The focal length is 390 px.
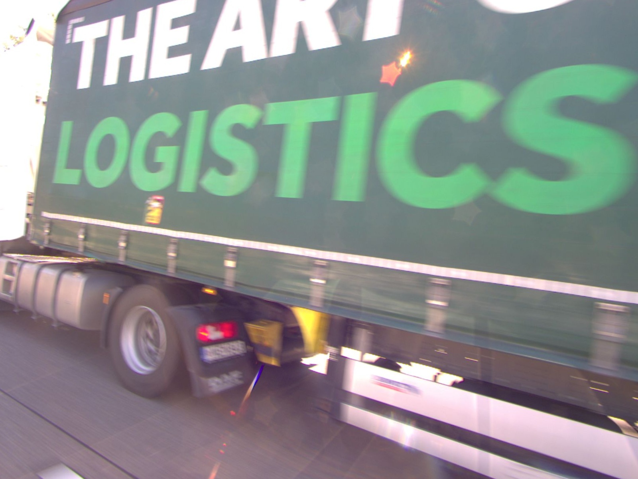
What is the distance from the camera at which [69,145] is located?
4.24 metres

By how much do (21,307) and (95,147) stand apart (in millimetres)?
2210

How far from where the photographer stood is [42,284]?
4498 millimetres

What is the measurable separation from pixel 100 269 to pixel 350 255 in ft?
12.2

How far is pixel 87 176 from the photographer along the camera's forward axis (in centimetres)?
405

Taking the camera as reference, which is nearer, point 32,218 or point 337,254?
point 337,254

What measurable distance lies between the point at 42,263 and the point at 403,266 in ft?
15.3

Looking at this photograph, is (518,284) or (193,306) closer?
(518,284)

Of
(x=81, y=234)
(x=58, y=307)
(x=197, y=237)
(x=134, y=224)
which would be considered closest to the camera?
(x=197, y=237)

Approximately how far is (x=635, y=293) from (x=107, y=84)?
4.59 m

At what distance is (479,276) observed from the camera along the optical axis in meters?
2.11

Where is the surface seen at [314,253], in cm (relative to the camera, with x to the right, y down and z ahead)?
(-3, 9, 263)

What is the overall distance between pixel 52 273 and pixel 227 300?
2.22 metres

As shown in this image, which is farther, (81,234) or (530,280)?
(81,234)

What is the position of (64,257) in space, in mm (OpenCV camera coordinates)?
(-3149, 214, 4774)

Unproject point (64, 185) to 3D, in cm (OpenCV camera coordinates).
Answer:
(-280, -57, 426)

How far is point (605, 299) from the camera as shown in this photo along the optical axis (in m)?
1.81

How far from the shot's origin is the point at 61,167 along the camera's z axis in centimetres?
438

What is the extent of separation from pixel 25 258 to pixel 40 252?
38 centimetres

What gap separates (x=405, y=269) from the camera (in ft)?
7.39

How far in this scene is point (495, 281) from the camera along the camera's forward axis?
2.05 meters

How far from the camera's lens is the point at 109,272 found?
15.0ft

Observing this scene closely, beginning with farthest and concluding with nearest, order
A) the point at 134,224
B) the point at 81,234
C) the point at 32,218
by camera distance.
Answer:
the point at 32,218, the point at 81,234, the point at 134,224
